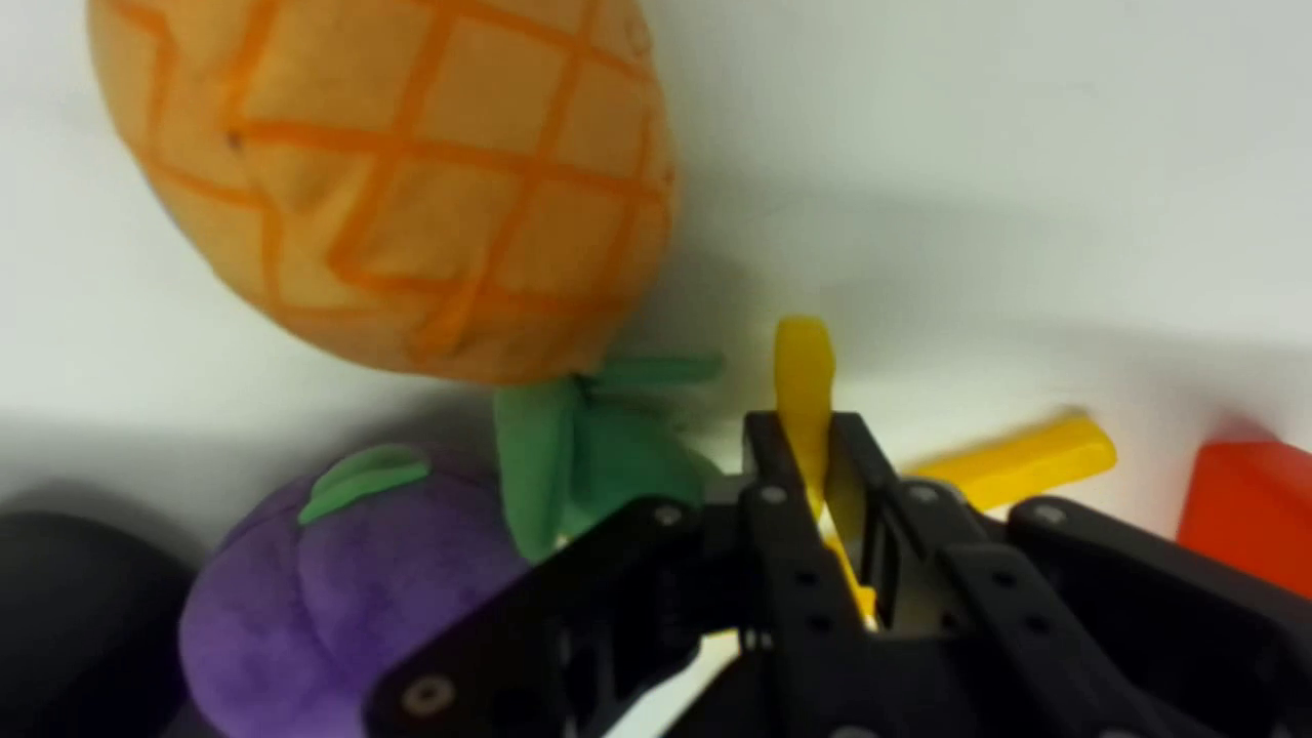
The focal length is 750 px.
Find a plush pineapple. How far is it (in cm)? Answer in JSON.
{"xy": [409, 174], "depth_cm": 10.1}
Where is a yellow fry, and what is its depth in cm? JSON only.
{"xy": [804, 364], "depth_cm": 16.8}
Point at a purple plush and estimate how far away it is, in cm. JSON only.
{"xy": [349, 595], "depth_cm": 15.5}
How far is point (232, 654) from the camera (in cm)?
15.7
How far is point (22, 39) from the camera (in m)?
0.167
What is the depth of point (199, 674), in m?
0.159
